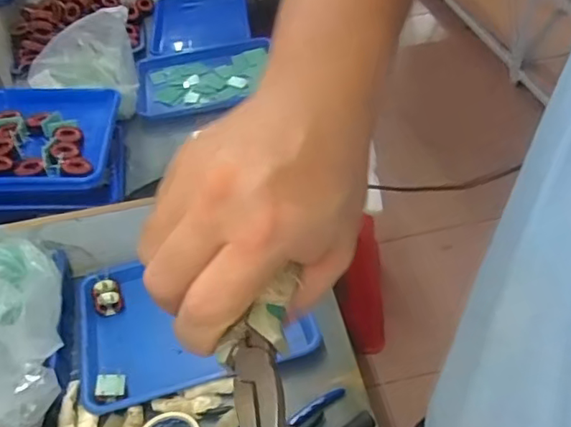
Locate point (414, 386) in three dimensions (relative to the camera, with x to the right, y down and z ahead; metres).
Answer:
(0.360, 0.486, 1.566)

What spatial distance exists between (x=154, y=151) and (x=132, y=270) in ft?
1.467

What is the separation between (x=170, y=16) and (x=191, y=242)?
4.914 ft

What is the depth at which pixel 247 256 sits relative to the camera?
0.768 ft

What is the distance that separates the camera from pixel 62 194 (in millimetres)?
936

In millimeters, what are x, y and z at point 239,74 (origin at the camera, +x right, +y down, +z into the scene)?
(-111, -333, 1365)

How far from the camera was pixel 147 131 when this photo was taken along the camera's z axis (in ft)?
4.076

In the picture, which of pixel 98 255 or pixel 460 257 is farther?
pixel 460 257

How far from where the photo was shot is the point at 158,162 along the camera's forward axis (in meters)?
1.303

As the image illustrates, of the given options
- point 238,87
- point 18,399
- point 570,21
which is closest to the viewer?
point 18,399

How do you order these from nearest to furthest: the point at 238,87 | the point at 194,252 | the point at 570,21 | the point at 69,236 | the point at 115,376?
the point at 194,252 < the point at 115,376 < the point at 69,236 < the point at 238,87 < the point at 570,21

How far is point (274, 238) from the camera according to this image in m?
0.236

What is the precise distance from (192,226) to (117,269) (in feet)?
2.339

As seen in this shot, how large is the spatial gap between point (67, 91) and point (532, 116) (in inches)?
86.71

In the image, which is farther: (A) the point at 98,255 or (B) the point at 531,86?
(B) the point at 531,86

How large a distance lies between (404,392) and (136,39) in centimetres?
119.1

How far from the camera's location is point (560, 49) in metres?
2.532

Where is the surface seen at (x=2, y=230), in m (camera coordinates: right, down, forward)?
(-0.421, 0.025, 0.834)

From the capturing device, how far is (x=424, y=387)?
61.79 inches

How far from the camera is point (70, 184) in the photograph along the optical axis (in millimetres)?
915

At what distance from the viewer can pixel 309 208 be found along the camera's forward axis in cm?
24.4

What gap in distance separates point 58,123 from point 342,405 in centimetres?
71.5
